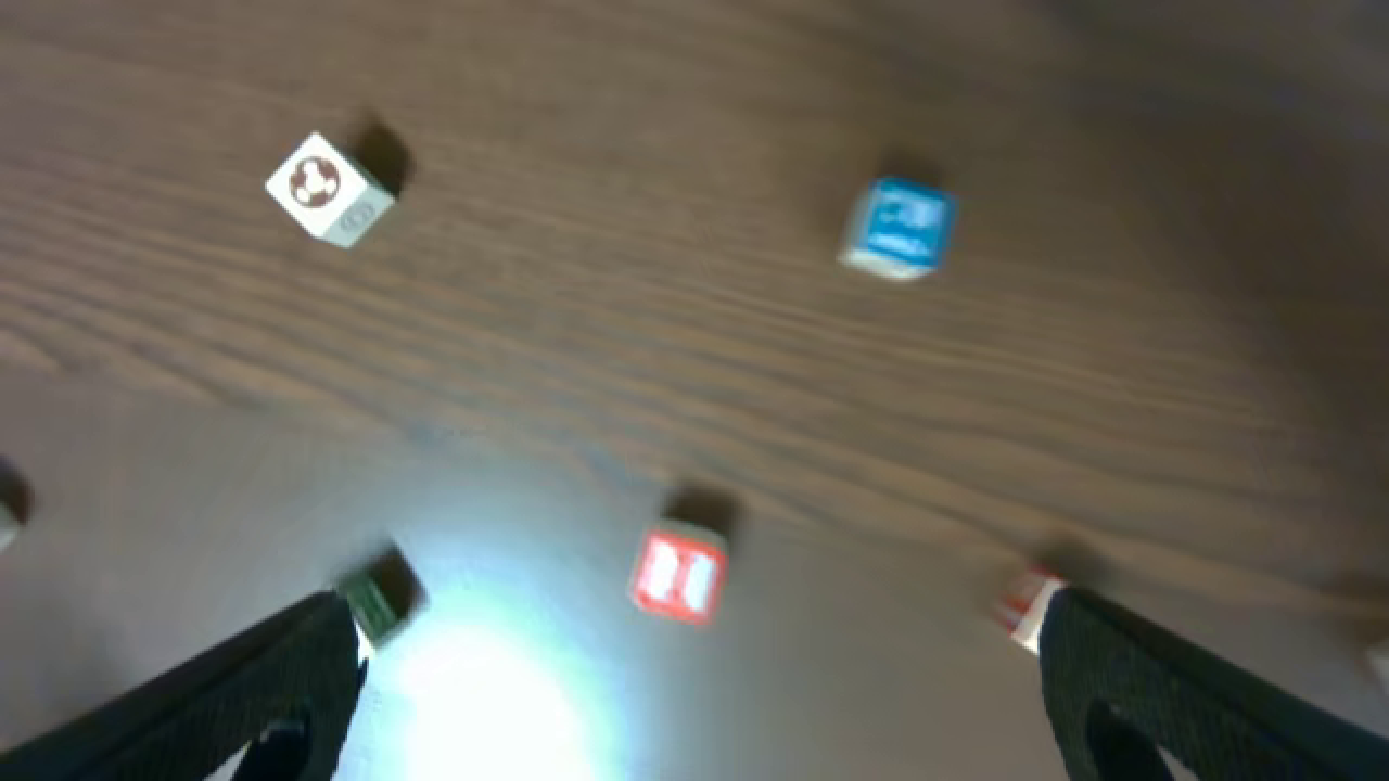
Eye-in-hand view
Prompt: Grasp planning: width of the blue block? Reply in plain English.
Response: My estimate is 36 mm.

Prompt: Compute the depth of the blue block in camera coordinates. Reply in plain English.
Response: 275 mm.

